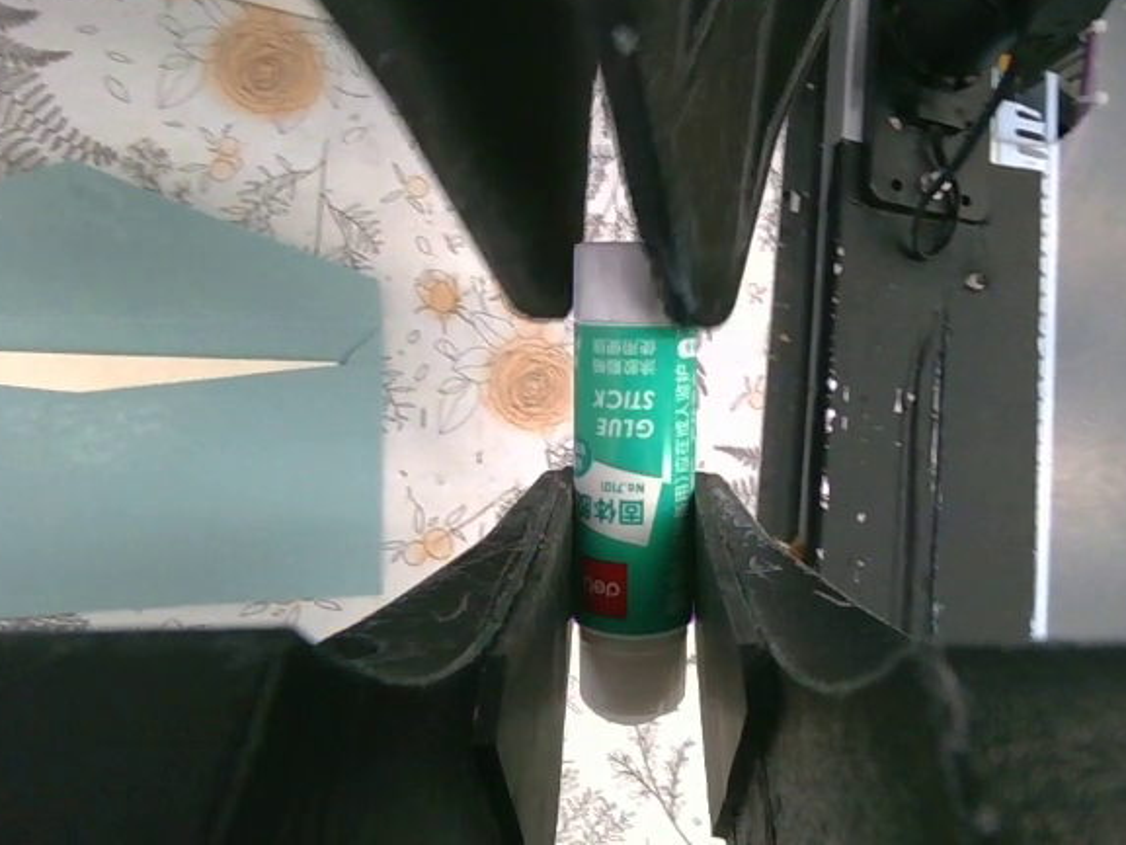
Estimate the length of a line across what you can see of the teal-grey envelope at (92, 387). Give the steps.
True size ≈ 17.1 cm
Opposite edges: (78, 164), (107, 608)
Apparent size = √((107 - 78)² + (608 - 164)²) = 445 px
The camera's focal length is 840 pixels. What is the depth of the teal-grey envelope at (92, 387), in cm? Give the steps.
Distance from the camera = focal length · true size / apparent size = 840 · 17.1 / 445 = 32.3 cm
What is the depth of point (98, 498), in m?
0.313
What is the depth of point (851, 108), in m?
0.420
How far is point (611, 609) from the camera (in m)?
0.128
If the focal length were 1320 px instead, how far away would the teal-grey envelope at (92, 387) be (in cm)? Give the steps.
Distance from the camera = focal length · true size / apparent size = 1320 · 17.1 / 445 = 50.7 cm
